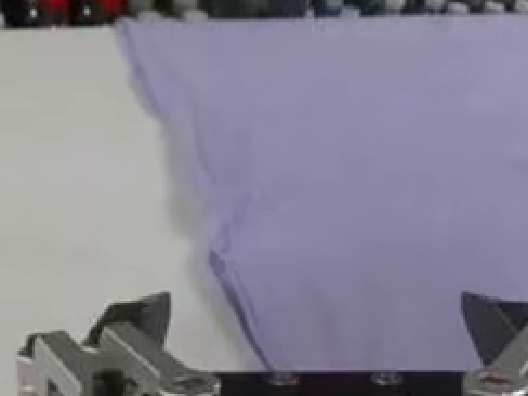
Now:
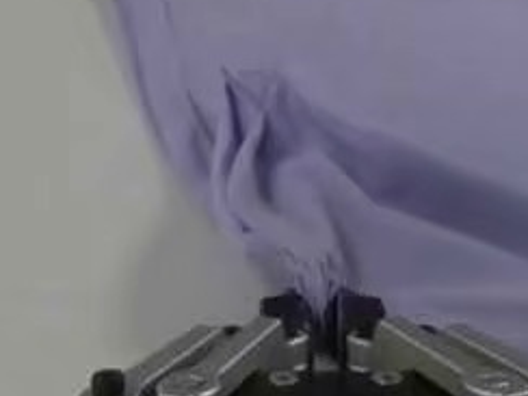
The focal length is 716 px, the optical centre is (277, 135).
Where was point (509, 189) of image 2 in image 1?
out of view
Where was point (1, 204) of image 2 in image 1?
out of view
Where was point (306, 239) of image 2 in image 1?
out of view
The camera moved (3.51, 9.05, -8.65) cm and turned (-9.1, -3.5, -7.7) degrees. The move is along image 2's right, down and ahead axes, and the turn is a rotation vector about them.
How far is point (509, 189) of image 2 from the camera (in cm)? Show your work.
Same point in image 1: out of view, so can't triangulate
Depth by eye ≈ 28.9 cm
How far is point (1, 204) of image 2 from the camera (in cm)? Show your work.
Same point in image 1: out of view, so can't triangulate
Depth by eye ≈ 26.0 cm
